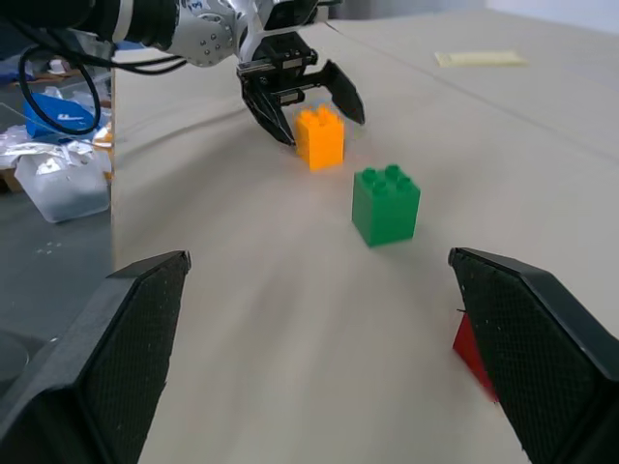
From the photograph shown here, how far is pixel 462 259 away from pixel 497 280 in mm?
20

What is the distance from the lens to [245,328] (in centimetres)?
20.0

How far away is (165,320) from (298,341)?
117 millimetres

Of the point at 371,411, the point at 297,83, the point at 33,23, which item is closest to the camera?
the point at 371,411

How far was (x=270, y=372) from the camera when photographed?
180 millimetres

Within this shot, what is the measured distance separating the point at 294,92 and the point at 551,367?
34.2 centimetres

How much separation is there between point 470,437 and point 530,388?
102mm

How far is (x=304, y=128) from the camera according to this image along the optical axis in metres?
0.309

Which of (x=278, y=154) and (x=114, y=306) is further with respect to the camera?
(x=278, y=154)

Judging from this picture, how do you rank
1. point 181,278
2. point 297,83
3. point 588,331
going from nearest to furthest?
point 588,331
point 181,278
point 297,83

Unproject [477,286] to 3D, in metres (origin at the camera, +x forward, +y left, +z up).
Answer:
(0.091, -0.042, -0.013)

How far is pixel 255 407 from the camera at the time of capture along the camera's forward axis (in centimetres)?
16.7

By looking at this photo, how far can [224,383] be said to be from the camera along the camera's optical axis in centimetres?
17.6

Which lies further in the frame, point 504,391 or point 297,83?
point 297,83

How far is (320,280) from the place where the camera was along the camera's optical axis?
0.733 ft

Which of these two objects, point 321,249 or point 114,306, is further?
point 321,249

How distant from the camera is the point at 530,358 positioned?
6.9 centimetres

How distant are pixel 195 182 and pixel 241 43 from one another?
5.56 inches

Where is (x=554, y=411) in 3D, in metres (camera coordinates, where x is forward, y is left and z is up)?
(0.063, -0.042, -0.030)

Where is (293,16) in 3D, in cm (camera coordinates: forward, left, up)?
(32.8, 0.8, 18.6)

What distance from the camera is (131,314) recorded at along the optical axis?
2.67 inches

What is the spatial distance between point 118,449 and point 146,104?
46.1 centimetres

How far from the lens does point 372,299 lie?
0.210 metres
